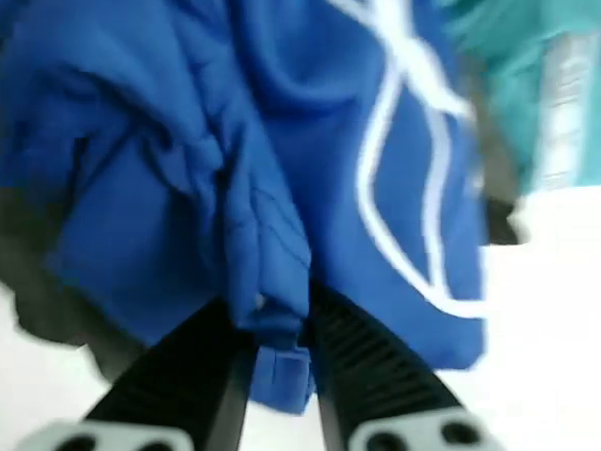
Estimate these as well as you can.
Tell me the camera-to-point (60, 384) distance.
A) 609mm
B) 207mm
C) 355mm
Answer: B
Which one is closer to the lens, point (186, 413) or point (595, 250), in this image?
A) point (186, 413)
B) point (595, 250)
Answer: A
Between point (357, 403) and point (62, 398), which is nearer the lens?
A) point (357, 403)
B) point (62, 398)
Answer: A
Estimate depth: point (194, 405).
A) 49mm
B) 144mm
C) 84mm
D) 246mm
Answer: C
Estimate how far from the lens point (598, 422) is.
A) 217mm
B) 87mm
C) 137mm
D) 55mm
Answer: A
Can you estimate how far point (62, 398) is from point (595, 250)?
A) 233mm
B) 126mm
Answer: A
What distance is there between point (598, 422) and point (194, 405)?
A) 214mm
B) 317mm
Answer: A
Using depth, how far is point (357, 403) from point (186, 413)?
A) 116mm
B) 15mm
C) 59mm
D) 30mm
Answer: D
